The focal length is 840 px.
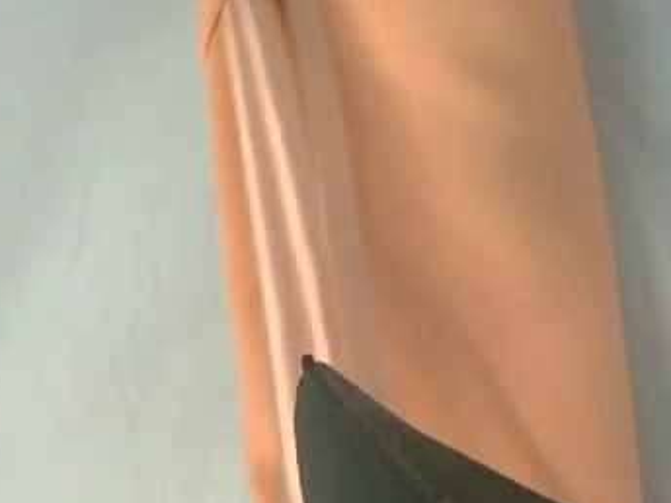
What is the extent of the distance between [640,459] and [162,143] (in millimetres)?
142

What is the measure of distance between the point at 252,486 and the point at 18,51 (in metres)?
0.158

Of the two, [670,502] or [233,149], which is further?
[233,149]

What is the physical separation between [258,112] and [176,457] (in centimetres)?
11.5

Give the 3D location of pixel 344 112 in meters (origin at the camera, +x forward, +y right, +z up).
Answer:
(0.195, 0.001, 0.031)

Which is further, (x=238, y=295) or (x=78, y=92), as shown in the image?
(x=78, y=92)

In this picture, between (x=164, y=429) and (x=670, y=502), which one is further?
(x=164, y=429)

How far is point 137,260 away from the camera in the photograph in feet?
0.819

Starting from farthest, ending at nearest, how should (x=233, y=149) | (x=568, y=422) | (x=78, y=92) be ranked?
(x=78, y=92) > (x=233, y=149) > (x=568, y=422)

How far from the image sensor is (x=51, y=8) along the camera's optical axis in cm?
25.3

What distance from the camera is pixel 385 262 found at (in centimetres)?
18.8

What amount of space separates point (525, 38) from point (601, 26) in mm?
16

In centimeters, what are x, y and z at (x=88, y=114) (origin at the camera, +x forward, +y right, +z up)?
(25.1, -7.6, 4.3)

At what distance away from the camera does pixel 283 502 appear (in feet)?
0.701

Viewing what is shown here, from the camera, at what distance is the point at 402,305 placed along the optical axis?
0.187m

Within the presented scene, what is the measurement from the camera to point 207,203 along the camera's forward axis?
0.764 ft

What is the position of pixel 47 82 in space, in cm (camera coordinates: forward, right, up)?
(25.9, -9.2, 5.5)

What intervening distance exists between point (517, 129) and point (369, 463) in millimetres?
91

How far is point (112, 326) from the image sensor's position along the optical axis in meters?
0.259

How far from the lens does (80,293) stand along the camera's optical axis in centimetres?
26.5

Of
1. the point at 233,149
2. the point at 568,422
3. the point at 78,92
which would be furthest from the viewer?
the point at 78,92

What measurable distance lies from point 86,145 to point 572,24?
0.477 feet

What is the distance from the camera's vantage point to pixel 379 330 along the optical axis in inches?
7.40
